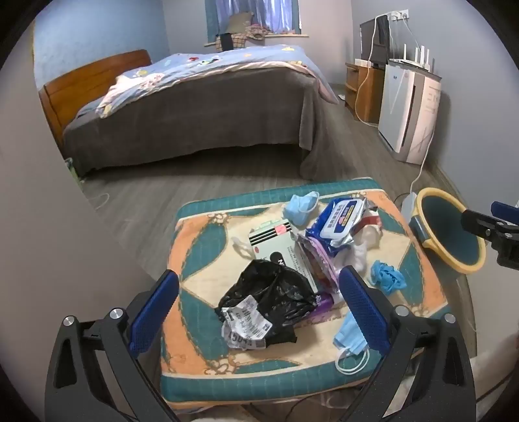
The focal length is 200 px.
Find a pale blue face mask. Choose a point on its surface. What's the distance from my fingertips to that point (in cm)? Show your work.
Where the fingertips would meet: pixel (259, 266), depth ≈ 13.1 cm
Pale blue face mask: pixel (298, 210), depth ≈ 39.3 cm
Forward = object depth − fingertip depth = 39.3 − 13.1 = 26.2 cm
Right of the fingertips ≈ 7.7 cm
Down from the fingertips ≈ -4.3 cm
Distance = √(forward² + right² + down²) = √(26.2² + 7.7² + (-4.3)²) = 27.6 cm
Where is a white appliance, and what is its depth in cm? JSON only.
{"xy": [397, 132], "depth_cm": 90.5}
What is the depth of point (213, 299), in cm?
30.8
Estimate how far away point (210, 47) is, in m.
2.342
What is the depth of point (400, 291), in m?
0.267
